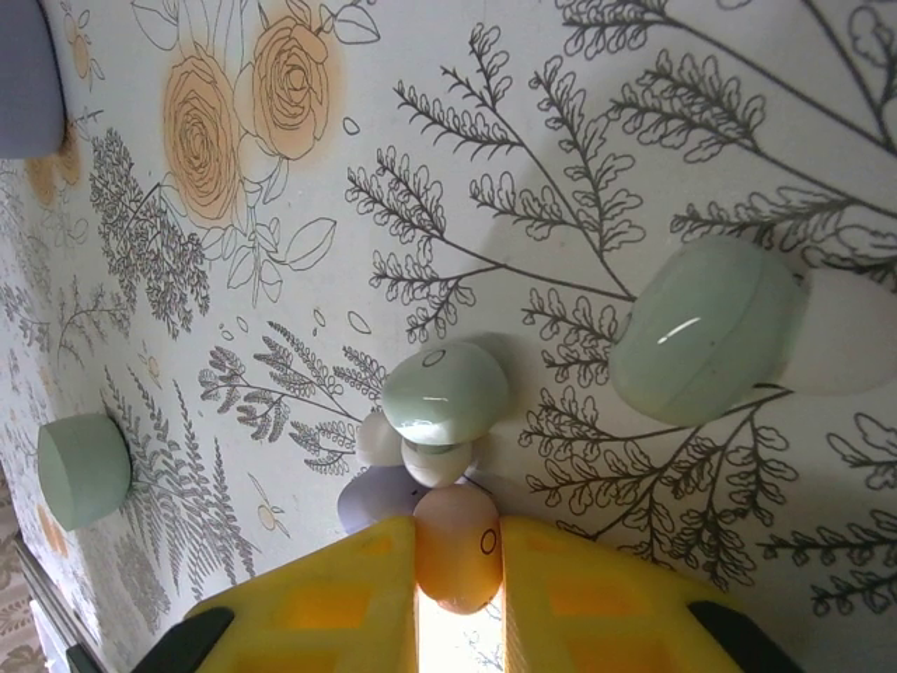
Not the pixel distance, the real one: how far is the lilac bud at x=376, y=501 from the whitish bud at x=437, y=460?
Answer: 18 millimeters
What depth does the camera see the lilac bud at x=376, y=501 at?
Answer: 98 millimeters
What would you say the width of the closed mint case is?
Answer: 15 millimeters
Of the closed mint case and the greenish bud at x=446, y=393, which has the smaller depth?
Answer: the closed mint case
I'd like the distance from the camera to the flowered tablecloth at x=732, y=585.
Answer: 71 millimeters
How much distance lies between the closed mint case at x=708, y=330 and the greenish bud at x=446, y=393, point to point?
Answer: 39 millimeters
